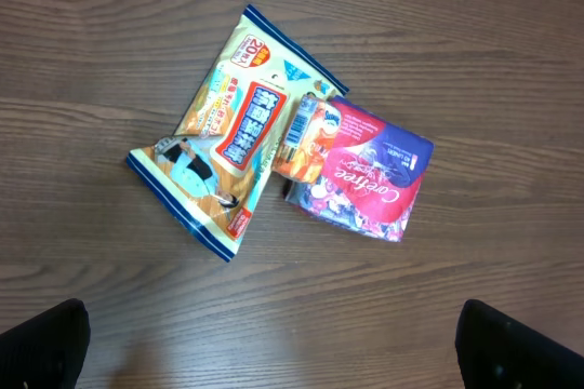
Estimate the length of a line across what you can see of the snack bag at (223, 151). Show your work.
Actual size ≈ 21.6 cm
Edges: (173, 214), (304, 52)
Apparent size = √((304 - 173)² + (214 - 52)²) = 208 px
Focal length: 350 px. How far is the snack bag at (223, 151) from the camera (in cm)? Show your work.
Distance = focal length × actual size / apparent size = 350 × 21.6 / 208 = 36.3 cm
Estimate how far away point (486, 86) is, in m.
0.45
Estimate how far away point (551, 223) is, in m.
0.49
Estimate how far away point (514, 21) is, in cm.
45.5
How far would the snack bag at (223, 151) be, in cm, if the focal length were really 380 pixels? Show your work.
Distance = focal length × actual size / apparent size = 380 × 21.6 / 208 = 39.5 cm
